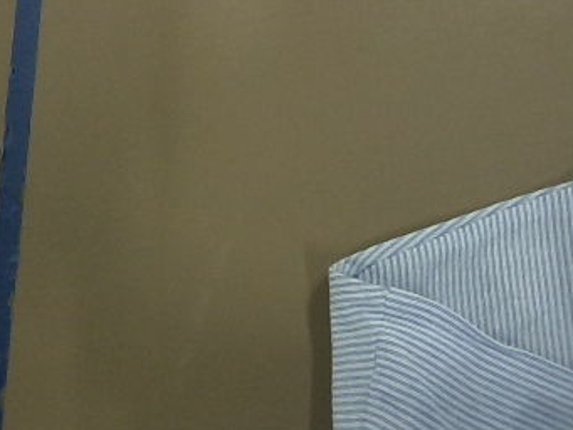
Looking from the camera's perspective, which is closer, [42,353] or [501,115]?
[42,353]

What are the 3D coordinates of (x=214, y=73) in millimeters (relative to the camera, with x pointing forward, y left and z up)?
(296, 28, 55)

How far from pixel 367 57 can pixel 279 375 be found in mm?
124

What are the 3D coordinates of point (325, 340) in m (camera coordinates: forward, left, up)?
(0.282, -0.013, -0.044)

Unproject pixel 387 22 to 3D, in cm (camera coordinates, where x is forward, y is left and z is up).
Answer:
(30.5, -4.0, 7.6)

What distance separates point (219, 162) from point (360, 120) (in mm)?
56

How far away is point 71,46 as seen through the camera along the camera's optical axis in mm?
295

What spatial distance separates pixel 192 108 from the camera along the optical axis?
29.3 cm

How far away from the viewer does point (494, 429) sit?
277 millimetres

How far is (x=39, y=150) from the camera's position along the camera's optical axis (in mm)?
286

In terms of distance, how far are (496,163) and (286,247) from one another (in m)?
0.086

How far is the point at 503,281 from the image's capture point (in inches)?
11.38

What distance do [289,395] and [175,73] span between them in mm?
126

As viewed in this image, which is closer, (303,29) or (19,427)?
(19,427)

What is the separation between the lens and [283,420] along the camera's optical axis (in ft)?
0.902

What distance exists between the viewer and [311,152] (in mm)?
293

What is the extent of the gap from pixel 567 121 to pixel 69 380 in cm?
20.7

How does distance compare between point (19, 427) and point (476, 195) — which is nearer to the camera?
point (19, 427)

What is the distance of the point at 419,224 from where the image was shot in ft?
0.956

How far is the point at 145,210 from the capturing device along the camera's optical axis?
28.5cm

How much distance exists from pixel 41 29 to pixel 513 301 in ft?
0.670
